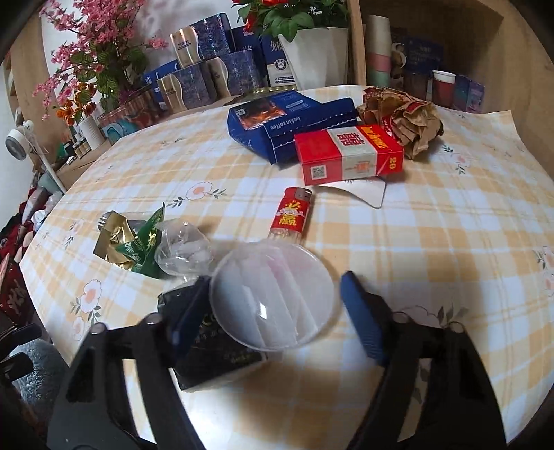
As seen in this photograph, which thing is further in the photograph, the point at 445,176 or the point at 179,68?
the point at 179,68

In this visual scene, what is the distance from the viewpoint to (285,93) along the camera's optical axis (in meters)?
0.30

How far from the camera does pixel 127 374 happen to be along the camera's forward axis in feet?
0.30

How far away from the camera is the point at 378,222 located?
15.2cm

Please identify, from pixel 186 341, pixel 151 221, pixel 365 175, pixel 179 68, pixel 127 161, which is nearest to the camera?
pixel 186 341

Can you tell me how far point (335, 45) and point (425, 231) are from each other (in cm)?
44.9

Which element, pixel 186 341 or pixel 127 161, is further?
pixel 127 161

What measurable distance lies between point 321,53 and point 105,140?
121.1cm

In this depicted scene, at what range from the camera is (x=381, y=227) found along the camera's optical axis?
0.484ft

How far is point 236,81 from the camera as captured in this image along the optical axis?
0.61 meters

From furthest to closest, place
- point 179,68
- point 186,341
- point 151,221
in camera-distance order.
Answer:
1. point 179,68
2. point 151,221
3. point 186,341

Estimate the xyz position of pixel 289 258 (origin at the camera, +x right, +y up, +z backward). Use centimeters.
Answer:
(0.7, -2.1, -12.3)

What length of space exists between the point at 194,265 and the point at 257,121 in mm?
227

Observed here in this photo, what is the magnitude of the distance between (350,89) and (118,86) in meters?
1.02

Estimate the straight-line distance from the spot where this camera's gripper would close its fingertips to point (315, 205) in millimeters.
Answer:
73

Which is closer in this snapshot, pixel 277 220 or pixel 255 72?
pixel 277 220

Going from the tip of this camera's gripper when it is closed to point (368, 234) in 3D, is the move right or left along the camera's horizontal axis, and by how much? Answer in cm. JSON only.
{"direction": "right", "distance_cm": 6.5}

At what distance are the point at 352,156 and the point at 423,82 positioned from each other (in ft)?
1.61

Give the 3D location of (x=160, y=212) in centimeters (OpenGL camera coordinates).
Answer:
(-8.6, 0.7, -14.0)

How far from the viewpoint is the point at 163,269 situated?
5.00 inches

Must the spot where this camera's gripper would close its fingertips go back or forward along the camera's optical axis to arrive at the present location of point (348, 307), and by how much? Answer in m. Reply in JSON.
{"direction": "back", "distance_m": 0.029}

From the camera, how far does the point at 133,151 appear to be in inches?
15.21

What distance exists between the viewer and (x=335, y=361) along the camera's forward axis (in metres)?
0.09

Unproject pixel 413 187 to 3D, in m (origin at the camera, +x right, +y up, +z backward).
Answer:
(0.128, 0.032, -0.170)

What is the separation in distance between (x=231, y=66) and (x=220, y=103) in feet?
0.47

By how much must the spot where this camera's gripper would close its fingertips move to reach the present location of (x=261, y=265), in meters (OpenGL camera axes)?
(-0.010, 0.012, 0.012)

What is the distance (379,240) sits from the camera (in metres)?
0.14
